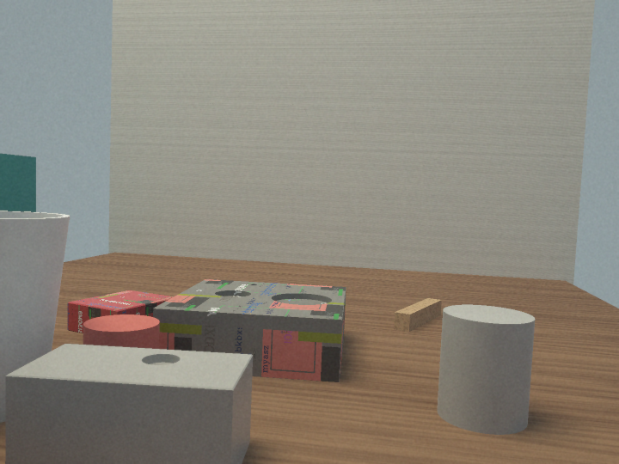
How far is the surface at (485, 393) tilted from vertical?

0°

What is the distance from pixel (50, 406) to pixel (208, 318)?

0.139 metres

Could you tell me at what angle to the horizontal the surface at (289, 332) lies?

90°

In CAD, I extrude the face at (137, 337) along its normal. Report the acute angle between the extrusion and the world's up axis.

90°

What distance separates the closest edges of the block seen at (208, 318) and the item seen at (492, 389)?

0.063 metres

